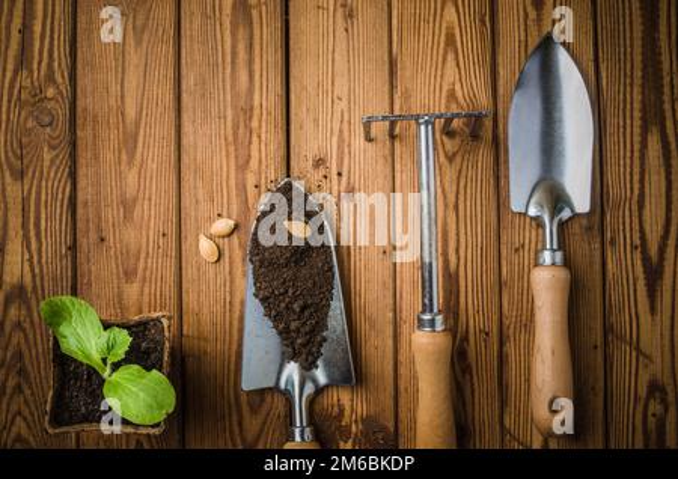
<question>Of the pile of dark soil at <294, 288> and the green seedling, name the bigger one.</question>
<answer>Going with the pile of dark soil.</answer>
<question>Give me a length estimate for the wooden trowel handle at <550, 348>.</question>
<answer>5.0 in or so.</answer>
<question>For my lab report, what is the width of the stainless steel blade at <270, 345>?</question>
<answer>The stainless steel blade at <270, 345>: about 3.3 in.</answer>
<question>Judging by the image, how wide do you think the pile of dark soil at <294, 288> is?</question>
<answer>About 2.5 in.</answer>
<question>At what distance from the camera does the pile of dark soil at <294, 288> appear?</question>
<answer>That's 23.9 in.</answer>
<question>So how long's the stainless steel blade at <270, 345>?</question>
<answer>Roughly 6.4 in at its longest.</answer>
